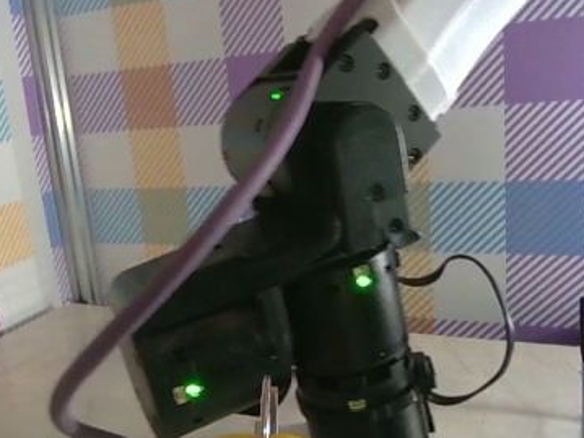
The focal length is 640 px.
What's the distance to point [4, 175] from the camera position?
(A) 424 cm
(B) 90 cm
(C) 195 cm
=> (B) 90 cm
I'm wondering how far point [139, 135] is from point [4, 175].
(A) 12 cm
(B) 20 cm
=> (B) 20 cm
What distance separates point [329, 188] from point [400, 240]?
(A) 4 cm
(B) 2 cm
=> (A) 4 cm
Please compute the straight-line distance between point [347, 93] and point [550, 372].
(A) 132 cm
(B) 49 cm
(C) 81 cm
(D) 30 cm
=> (B) 49 cm
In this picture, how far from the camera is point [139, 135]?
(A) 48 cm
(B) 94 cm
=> (B) 94 cm
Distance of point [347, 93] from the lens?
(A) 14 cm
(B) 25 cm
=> (B) 25 cm
